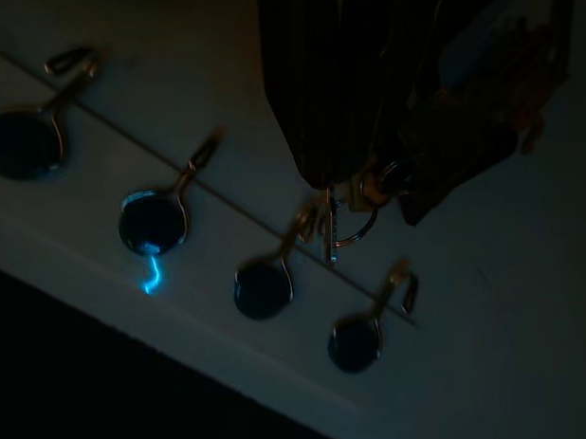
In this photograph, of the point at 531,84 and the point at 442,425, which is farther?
the point at 442,425

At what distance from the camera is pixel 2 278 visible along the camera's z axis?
13.0 cm

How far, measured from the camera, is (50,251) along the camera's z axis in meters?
0.13

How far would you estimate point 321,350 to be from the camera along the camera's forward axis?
15.4cm

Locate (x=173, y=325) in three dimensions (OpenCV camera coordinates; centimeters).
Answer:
(-4.5, 4.1, 14.3)

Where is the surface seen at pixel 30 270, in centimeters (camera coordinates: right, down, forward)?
(-9.2, 1.8, 13.1)

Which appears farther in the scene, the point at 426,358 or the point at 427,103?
the point at 426,358

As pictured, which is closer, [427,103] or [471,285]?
[427,103]

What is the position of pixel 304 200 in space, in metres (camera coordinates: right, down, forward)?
(0.005, -0.007, 0.144)

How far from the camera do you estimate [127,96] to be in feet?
0.42

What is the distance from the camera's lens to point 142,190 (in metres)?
0.13

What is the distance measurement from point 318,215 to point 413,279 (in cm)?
5.0

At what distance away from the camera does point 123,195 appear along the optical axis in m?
0.13

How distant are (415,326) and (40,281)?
147mm

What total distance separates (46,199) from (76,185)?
0.036ft

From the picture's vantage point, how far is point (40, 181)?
12.7 centimetres

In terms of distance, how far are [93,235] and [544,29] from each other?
169 mm

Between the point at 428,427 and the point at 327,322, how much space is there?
0.07 metres

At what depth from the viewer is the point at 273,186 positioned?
0.14m

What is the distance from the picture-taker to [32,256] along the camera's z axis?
5.14 inches

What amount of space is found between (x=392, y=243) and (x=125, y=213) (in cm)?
10.2
